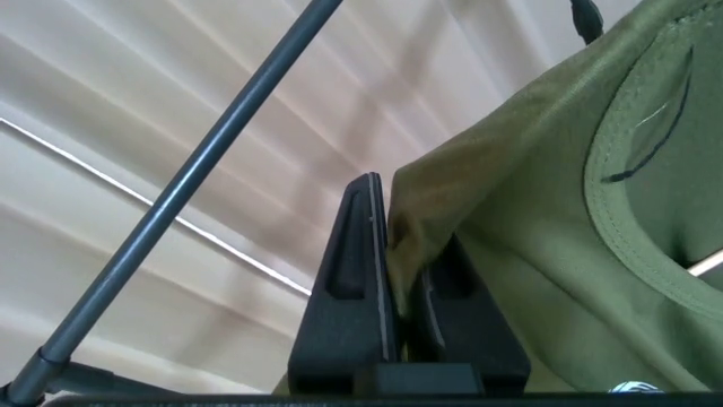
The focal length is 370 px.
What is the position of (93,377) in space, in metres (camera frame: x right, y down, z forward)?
(-0.240, 0.157, 0.324)

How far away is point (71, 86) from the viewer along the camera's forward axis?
17.74 inches

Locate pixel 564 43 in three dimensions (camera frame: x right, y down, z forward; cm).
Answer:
(46.7, -36.2, 82.1)

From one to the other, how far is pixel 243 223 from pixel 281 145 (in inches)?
5.68

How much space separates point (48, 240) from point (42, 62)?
226 mm

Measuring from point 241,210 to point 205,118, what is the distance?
15.4cm

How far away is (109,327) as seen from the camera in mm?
553

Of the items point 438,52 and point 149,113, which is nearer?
point 149,113

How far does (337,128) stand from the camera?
622 mm

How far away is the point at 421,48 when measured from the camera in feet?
2.128

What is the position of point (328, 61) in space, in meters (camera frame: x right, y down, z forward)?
(-0.048, -0.225, 0.579)

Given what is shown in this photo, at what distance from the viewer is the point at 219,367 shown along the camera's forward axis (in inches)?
26.31

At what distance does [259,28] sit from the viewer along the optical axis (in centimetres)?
52.5

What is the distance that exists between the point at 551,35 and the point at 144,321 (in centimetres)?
97.4

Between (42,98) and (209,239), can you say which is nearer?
(42,98)

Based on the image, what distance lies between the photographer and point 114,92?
0.472 meters

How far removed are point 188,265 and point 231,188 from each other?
141 millimetres

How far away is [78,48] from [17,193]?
0.197 meters

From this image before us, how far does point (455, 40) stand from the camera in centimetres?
67.7

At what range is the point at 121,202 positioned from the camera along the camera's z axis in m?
0.514

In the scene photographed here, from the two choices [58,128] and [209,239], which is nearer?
[58,128]
